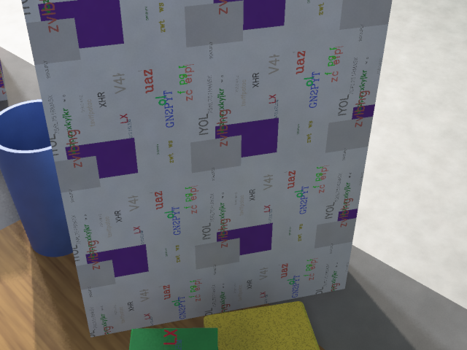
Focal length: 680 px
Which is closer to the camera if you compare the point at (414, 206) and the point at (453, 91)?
The point at (414, 206)
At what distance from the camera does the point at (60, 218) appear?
0.5 m
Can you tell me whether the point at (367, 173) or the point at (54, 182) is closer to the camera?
The point at (54, 182)
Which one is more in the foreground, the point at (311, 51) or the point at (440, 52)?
The point at (311, 51)
